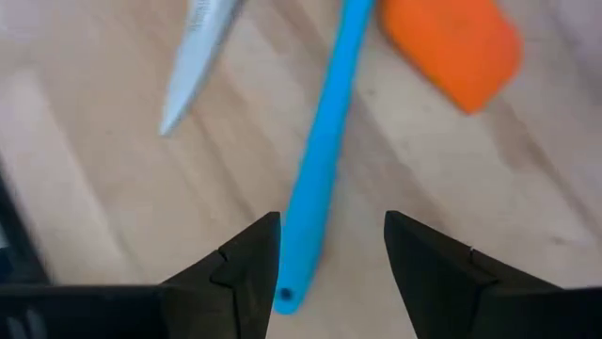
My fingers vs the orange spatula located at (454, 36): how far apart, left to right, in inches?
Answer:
Right by 2in.
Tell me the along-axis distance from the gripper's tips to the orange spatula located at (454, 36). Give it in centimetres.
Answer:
3cm.
